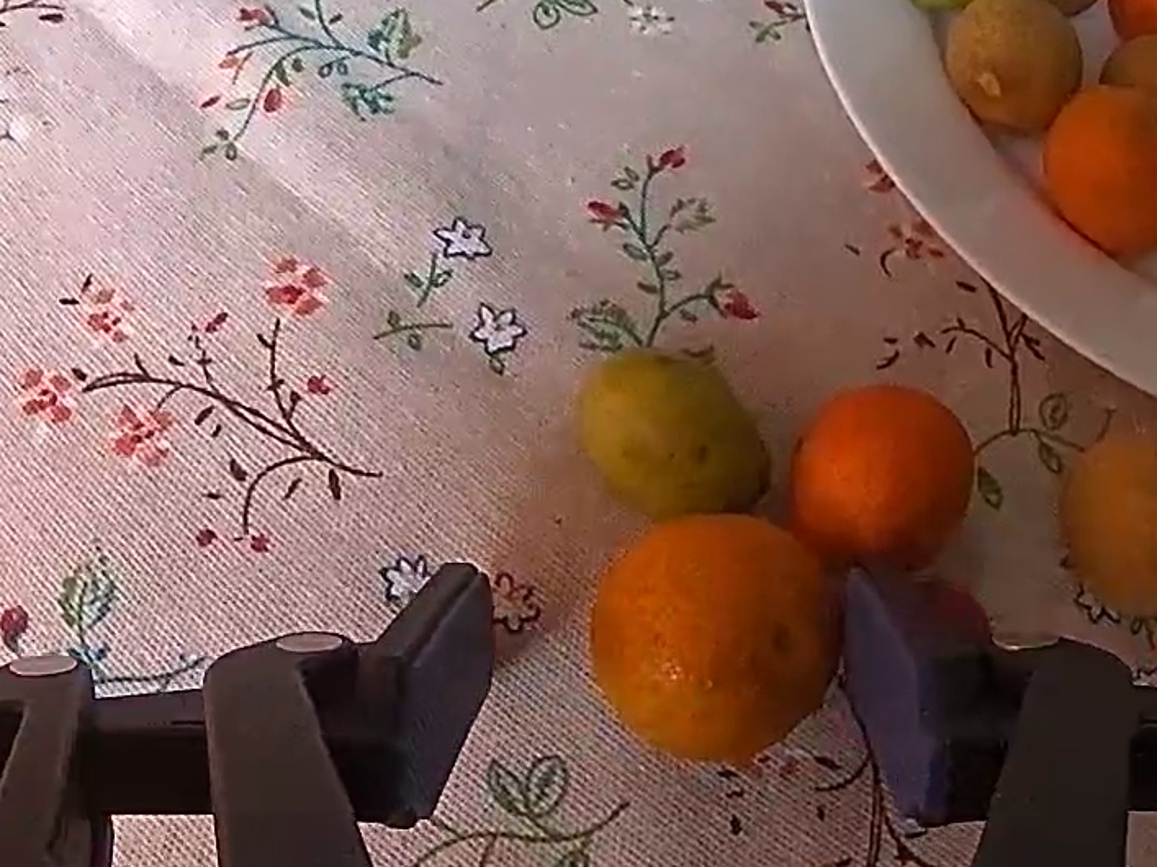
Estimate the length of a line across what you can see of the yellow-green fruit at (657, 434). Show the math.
True span ≈ 2.6 cm
Edge pixels: (579, 442), (758, 425)
Span in pixels = √((758 − 579)² + (442 − 425)²) = 180 px
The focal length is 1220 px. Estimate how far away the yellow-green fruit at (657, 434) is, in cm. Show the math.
Depth = focal length × true span / span in pixels = 1220 × 2.6 / 180 = 17.6 cm
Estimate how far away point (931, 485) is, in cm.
17.3
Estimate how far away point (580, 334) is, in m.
0.203
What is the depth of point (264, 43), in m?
0.223
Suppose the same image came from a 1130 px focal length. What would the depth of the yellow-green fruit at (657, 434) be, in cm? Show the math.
Depth = focal length × true span / span in pixels = 1130 × 2.6 / 180 = 16.3 cm
